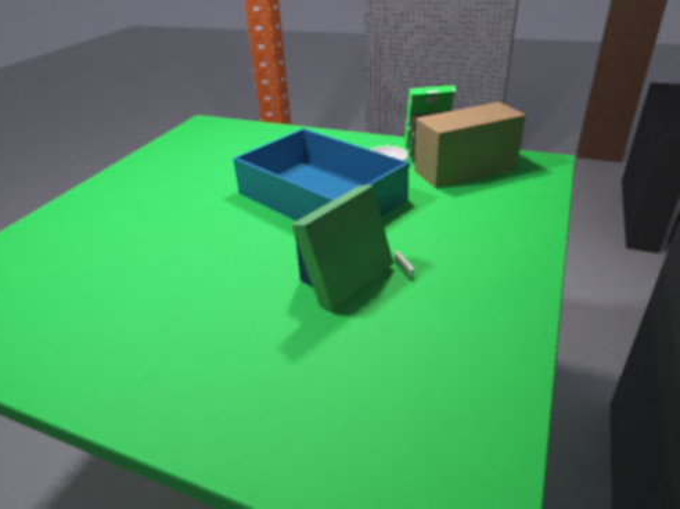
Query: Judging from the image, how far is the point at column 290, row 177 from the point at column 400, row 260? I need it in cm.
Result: 36.1
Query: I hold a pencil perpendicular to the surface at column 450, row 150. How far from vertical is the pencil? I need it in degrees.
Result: 90
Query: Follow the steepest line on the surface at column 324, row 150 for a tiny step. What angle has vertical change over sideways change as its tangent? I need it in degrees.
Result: 90
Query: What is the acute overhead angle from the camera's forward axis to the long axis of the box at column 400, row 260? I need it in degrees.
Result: 21
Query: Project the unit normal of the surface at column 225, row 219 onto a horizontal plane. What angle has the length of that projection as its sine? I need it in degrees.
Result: 0
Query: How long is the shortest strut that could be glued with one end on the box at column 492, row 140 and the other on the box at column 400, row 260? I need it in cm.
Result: 23.5
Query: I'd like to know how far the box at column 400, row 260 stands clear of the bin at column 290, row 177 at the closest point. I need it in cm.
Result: 9.5
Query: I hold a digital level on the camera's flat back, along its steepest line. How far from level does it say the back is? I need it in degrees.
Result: 55
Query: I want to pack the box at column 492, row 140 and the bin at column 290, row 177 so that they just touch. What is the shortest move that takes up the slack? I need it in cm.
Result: 6.4
